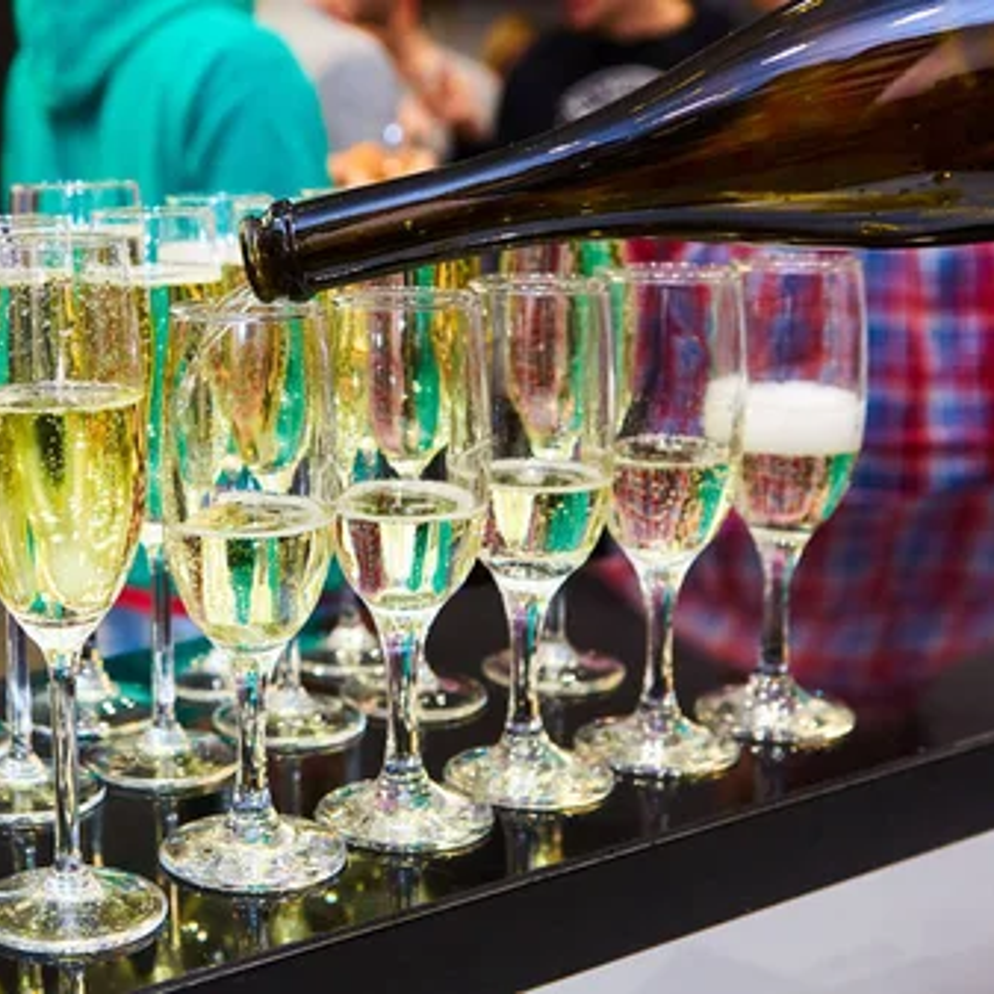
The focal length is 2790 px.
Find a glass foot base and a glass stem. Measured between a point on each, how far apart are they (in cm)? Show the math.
Glass foot base: pixel (69, 912), depth: about 84.0 cm
Glass stem: pixel (66, 759), depth: about 85.7 cm
Gap in the image plane: about 4.5 cm
Depth gap = 85.7 - 84.0 = 1.7 cm
Distance = sqrt(gap in the image plane^2 + depth gap^2) = sqrt(4.5^2 + 1.7^2) = 4.8 cm
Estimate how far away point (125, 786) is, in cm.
96.3
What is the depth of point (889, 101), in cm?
84.3
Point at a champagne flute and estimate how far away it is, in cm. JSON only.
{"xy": [57, 526], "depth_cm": 82.2}
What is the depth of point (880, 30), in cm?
83.4
